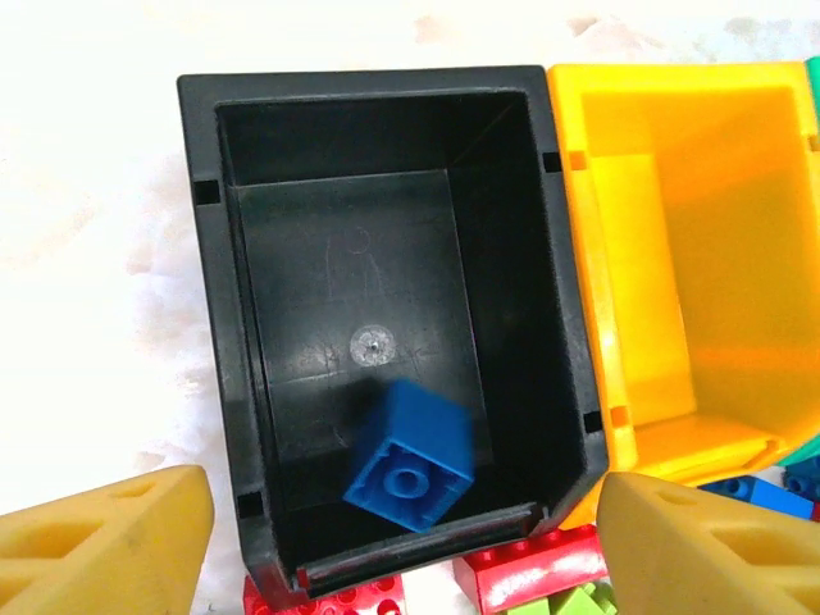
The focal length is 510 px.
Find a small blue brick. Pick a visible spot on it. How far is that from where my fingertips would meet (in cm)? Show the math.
Where the fingertips would meet: pixel (405, 495), depth ~ 9.4 cm
Small blue brick: pixel (414, 445), depth ~ 16.7 cm
Forward = object depth - fingertip depth = 16.7 - 9.4 = 7.3 cm
Right of the fingertips ~ 0.4 cm
Down from the fingertips ~ 1.0 cm
Distance = sqrt(forward**2 + right**2 + down**2) = sqrt(7.3**2 + 0.4**2 + 1.0**2) = 7.4 cm
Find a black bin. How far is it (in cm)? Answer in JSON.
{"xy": [382, 223], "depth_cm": 23.3}
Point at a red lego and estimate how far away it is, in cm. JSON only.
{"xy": [505, 577], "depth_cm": 20.9}
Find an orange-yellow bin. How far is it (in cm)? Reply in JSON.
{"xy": [689, 163], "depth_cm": 25.2}
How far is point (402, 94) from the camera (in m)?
0.161
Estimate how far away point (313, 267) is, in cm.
22.4
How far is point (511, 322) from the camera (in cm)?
20.3
